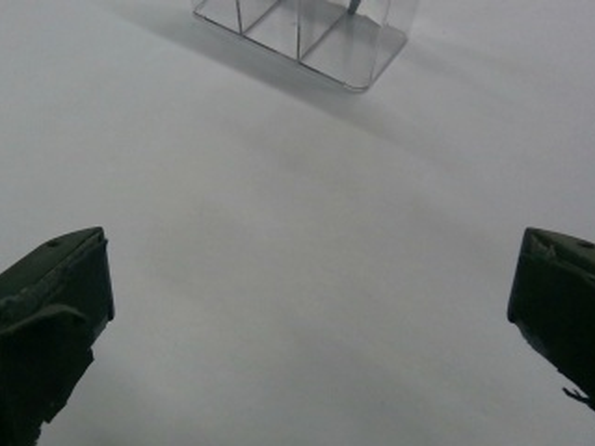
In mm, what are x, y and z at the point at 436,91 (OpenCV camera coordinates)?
(76, -73, 229)

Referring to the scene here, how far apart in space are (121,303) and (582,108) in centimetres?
25.5

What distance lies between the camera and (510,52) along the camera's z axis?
244 millimetres

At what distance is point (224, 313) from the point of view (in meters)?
0.170

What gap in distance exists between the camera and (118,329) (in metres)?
0.165

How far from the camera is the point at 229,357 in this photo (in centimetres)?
16.2

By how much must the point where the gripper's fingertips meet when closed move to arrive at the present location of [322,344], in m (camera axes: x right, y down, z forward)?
(0.009, 0.043, 0.053)

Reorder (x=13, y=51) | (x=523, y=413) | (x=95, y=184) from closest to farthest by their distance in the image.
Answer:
(x=523, y=413) → (x=95, y=184) → (x=13, y=51)

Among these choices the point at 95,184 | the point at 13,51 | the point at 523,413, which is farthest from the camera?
the point at 13,51

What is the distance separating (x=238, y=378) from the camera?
0.159 metres

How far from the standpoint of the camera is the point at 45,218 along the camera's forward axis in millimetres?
188

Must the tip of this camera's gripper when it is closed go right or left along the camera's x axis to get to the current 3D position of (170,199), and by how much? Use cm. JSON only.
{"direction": "left", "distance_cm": 6.4}

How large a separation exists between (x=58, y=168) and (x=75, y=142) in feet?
0.057

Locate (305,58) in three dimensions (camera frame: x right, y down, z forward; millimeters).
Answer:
(4, -93, 228)

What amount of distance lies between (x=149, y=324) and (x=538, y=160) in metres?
0.202

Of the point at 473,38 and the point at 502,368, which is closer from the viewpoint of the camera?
the point at 502,368

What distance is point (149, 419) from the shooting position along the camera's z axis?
151 millimetres

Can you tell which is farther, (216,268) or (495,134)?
(495,134)

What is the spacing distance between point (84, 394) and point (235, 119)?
0.487 feet

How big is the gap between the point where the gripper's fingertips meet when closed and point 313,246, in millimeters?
73

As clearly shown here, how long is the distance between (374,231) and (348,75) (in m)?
0.092

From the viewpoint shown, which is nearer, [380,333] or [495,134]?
[380,333]

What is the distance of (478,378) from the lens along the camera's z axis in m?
0.162

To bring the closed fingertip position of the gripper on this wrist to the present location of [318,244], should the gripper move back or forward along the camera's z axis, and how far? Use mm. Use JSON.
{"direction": "forward", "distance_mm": 73}

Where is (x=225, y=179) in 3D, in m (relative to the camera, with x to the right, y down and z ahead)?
(-0.036, -0.022, 0.201)

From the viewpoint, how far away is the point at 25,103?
0.220m

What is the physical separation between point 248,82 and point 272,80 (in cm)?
1.4
